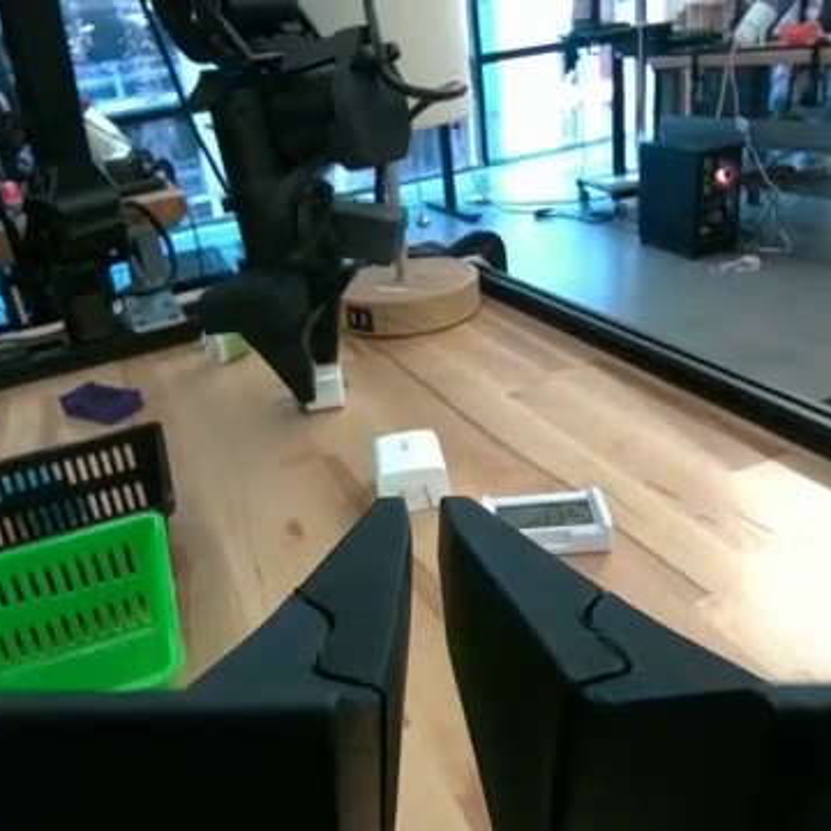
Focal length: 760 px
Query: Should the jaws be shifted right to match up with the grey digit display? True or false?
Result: true
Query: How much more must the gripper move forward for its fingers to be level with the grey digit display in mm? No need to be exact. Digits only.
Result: 237
